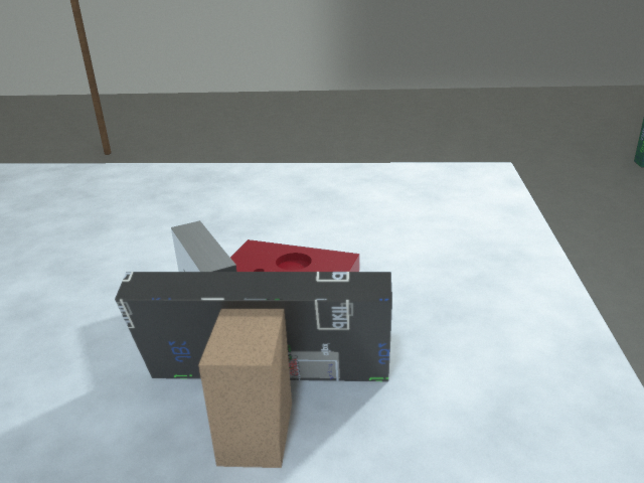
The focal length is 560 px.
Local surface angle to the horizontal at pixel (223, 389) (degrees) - 90 deg
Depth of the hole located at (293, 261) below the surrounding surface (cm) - 0.8 centimeters
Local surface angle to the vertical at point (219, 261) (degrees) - 90 deg
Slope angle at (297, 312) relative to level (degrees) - 73 deg
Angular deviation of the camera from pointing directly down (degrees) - 63 deg
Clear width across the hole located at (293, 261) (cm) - 3.4 centimeters
